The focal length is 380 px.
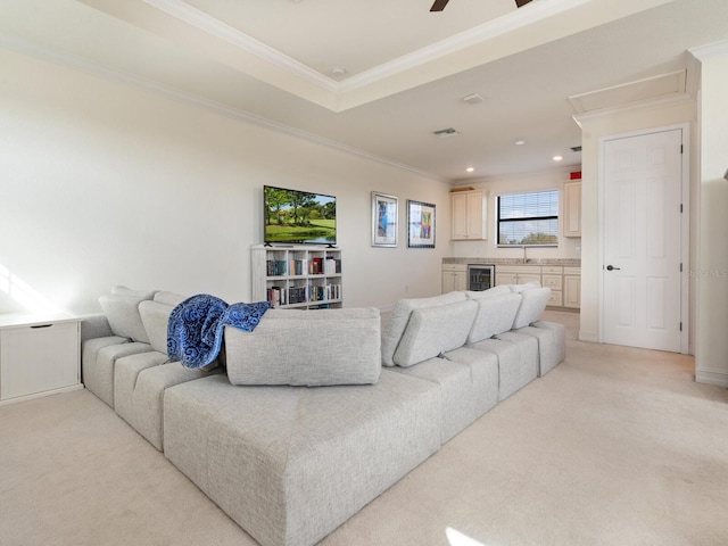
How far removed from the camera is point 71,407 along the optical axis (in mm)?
2627

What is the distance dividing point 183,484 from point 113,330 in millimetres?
2079

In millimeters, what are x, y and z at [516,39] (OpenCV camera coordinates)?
(1287, -1966, 3234)

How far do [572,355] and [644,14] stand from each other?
2.97 m

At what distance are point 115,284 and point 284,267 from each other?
74.0 inches

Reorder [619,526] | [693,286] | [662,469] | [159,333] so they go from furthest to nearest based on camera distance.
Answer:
[693,286], [159,333], [662,469], [619,526]

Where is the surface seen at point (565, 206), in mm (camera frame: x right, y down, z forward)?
(3798, -1252, 7234)

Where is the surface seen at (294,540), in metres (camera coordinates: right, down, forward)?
(-0.23, 0.90, 1.29)

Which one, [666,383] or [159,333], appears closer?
[159,333]

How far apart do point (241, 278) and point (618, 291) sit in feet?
14.6

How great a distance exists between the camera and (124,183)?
3713mm

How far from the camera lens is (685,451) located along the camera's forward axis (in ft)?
6.76

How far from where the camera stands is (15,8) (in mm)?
2709

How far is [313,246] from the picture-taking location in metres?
5.38

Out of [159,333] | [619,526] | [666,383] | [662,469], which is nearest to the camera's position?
[619,526]

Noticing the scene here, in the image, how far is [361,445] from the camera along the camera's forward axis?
59.2 inches

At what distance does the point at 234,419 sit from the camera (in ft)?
5.03

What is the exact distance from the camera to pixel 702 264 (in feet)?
10.4

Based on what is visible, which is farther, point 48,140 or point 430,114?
point 430,114

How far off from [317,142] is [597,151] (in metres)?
3.62

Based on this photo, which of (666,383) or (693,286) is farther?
(693,286)

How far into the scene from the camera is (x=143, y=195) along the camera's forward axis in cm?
385

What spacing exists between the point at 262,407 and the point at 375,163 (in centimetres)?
564
